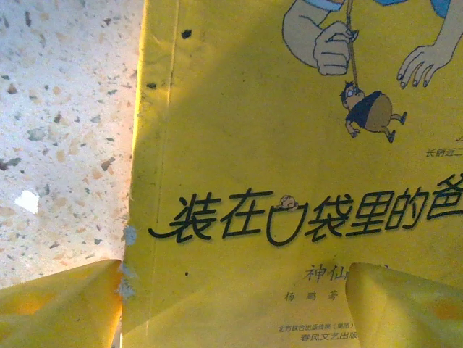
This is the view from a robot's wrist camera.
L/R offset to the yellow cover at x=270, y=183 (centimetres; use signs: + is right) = +1.0
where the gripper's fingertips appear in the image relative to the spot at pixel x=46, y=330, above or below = above
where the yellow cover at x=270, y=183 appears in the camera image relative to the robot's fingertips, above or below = above
